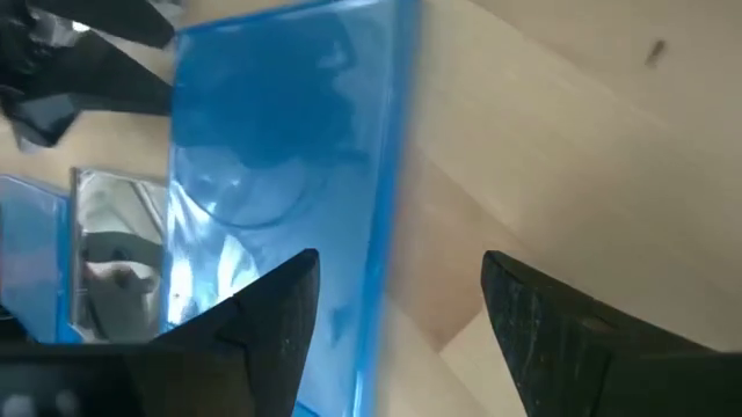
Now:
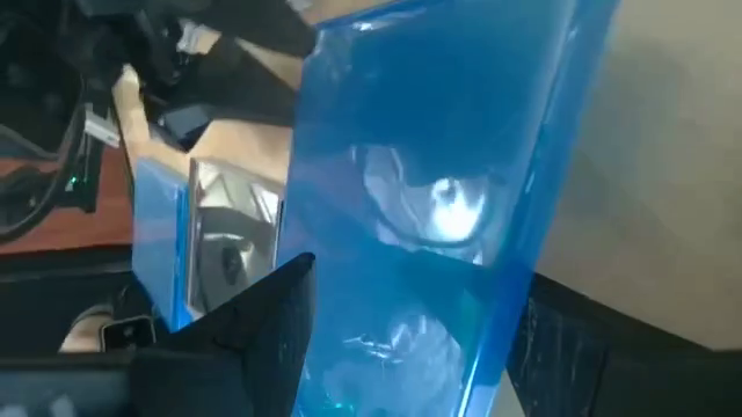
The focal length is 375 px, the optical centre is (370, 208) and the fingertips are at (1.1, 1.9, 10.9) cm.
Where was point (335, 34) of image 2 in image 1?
[198, 39]
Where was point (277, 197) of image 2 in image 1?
[165, 190]
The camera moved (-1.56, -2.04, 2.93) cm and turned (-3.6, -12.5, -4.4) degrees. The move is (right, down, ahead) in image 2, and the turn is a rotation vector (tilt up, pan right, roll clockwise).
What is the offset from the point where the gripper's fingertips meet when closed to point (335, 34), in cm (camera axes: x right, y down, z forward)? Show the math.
Match in image 1: (198, 39)
Lens distortion: small, but there's too little parallax to triangulate reliably
Depth ≈ 14.9 cm
Right of the camera = (x − centre x) × depth ÷ focal length = (335 − 370) × 14.9 ÷ 375 = -1.4 cm
Down from the camera = (y − centre y) × depth ÷ focal length = (34 − 208) × 14.9 ÷ 375 = -6.9 cm
Offset = (right, down, depth) − fingertips = (-1.4, -6.9, 14.9) − (1.1, 1.9, 10.9) = (-2.5, -8.8, 4.0) cm
If I closed now, would that point be between the fingertips? no
